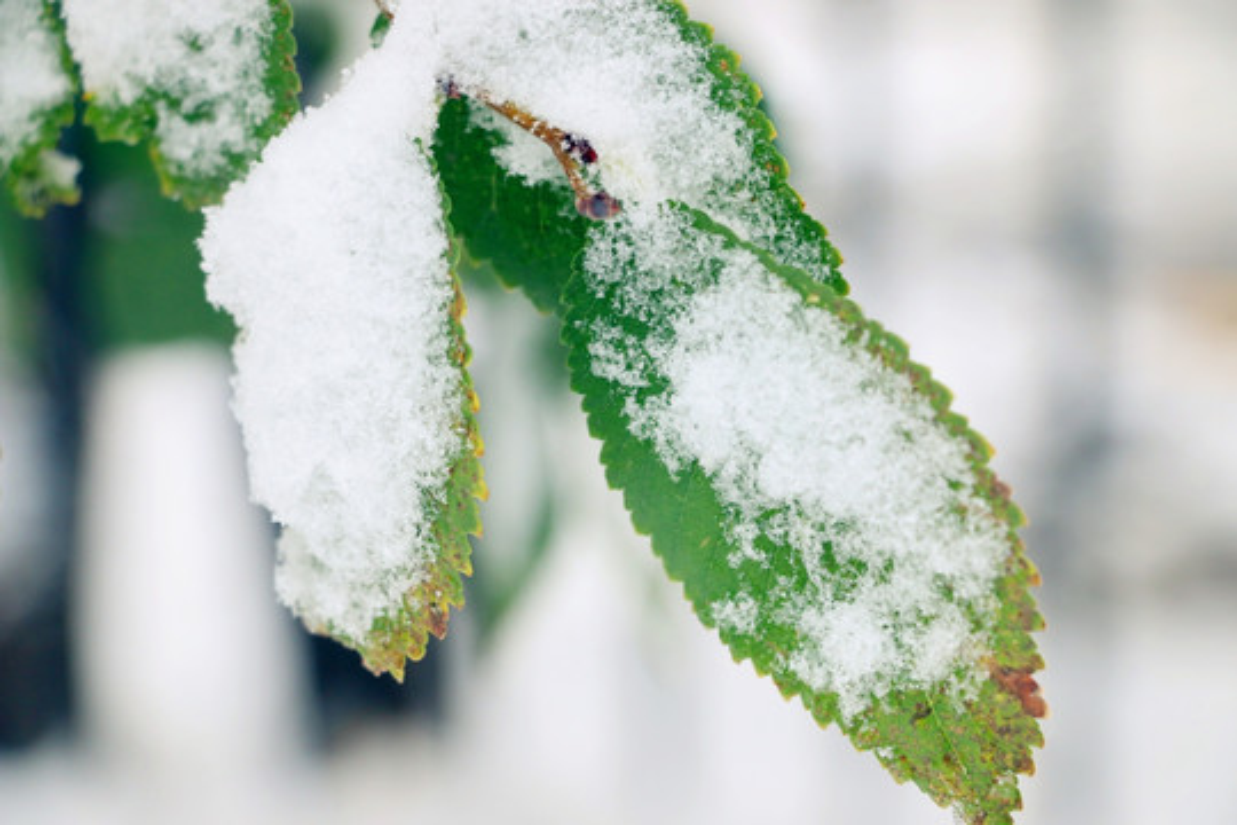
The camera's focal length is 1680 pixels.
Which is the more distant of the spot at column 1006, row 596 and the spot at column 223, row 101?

the spot at column 223, row 101

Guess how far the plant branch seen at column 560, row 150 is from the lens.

139 millimetres

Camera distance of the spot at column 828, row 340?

127 millimetres

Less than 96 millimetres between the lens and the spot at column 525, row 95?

no

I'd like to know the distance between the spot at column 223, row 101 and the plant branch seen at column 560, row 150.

32 millimetres

